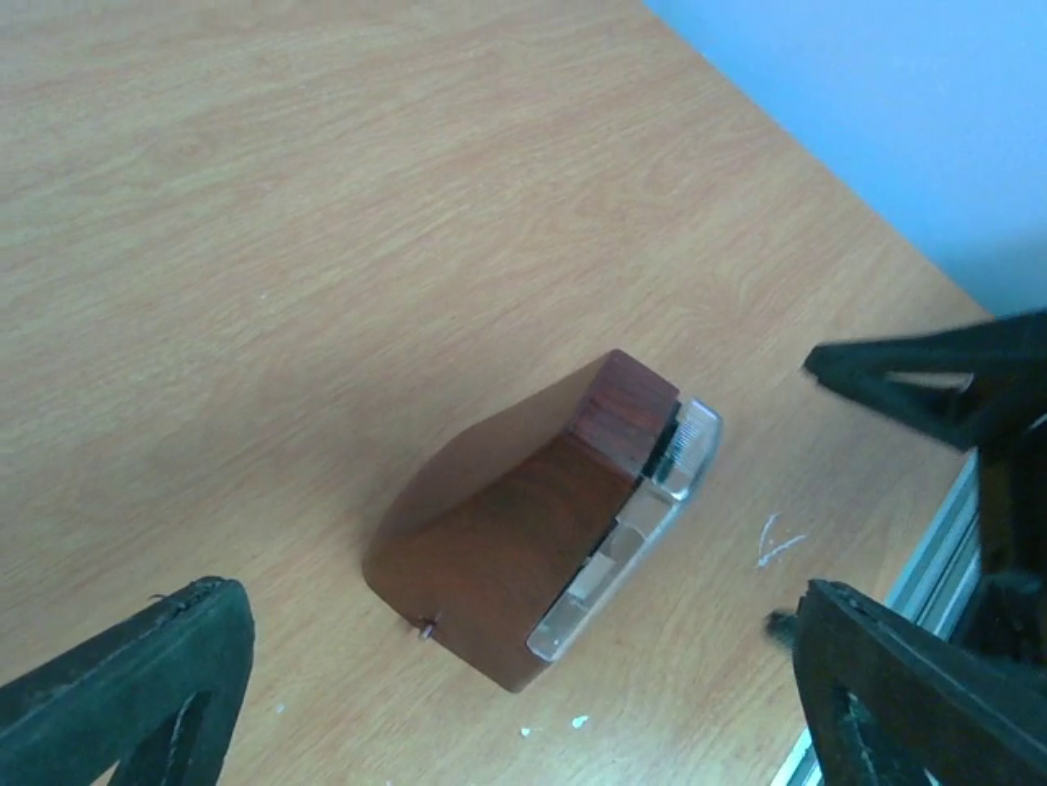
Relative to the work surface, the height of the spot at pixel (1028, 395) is 8.6 in.
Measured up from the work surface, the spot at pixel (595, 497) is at 6.9 in.
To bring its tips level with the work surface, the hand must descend 9.9 in.
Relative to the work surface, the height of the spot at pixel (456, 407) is 0.0 in.
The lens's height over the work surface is 13.7 in.
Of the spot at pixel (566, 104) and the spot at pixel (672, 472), the spot at pixel (672, 472) is higher.
